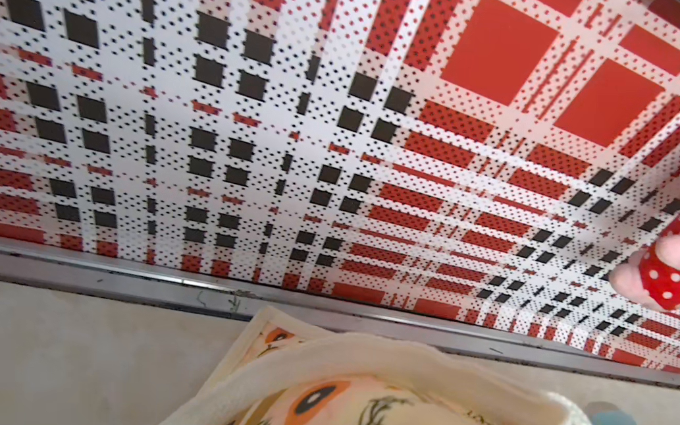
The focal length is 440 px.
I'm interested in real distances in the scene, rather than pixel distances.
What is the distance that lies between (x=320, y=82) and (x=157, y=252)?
0.943 feet

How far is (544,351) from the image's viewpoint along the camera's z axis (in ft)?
2.026

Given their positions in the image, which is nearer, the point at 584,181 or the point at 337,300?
the point at 584,181

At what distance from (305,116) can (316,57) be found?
0.056 meters

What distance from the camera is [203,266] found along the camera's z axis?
566 mm

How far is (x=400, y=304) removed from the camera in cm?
61.0

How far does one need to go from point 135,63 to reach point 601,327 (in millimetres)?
664

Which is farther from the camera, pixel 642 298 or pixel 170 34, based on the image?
pixel 642 298

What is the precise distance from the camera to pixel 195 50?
0.368m

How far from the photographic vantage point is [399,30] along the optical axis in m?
0.335

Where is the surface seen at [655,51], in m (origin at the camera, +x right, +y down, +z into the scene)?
(0.250, -0.121, 0.315)

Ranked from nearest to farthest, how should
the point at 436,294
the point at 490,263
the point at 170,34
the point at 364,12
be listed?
the point at 364,12, the point at 170,34, the point at 490,263, the point at 436,294

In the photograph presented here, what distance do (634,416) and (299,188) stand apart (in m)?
0.573

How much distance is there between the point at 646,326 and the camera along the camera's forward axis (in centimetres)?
60.6

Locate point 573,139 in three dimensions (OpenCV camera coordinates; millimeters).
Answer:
(220, -65, 386)

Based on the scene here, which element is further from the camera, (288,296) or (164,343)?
(288,296)

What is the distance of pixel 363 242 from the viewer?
20.60 inches

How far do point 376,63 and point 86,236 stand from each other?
1.184ft

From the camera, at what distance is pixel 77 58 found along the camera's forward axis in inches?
15.13

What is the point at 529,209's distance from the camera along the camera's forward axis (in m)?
0.461

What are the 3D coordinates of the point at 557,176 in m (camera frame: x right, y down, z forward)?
(0.223, -0.035, 0.422)

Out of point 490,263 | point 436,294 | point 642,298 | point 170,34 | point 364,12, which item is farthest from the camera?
point 436,294

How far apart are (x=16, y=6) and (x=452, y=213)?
1.223 feet
